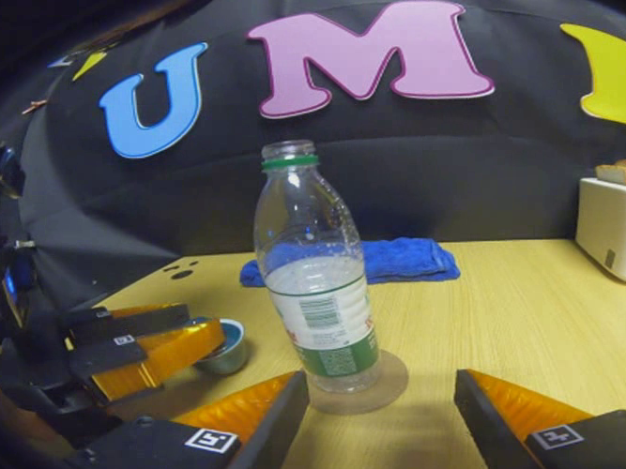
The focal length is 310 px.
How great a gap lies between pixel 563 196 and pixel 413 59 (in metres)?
0.407

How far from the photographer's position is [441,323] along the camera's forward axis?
0.303m

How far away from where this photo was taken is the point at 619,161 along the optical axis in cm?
33.5

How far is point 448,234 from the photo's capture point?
1.762ft

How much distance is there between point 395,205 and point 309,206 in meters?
0.410

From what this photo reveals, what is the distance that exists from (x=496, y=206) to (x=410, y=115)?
251 mm

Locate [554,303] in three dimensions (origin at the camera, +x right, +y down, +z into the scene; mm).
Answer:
(294, 90, 270)

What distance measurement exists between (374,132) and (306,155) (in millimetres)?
372

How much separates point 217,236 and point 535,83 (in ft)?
2.444

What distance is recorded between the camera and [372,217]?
1.864ft

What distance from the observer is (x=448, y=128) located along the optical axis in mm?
450

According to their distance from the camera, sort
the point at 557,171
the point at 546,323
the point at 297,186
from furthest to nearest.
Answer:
the point at 557,171 > the point at 546,323 > the point at 297,186

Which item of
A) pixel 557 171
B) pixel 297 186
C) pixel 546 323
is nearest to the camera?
pixel 297 186

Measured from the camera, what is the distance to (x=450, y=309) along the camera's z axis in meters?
0.327

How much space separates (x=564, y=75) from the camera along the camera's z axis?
32.0cm

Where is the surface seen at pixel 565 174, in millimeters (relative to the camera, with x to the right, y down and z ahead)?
(460, -151, 406)

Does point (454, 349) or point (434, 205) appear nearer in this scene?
point (454, 349)

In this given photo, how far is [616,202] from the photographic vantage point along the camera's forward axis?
0.255 metres

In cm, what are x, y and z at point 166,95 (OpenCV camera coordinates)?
(-33.0, -34.1, 51.8)

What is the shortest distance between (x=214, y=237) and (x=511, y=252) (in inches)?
24.75

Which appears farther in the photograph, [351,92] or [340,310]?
[351,92]

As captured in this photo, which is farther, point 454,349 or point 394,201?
point 394,201

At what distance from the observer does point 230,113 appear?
55.1cm
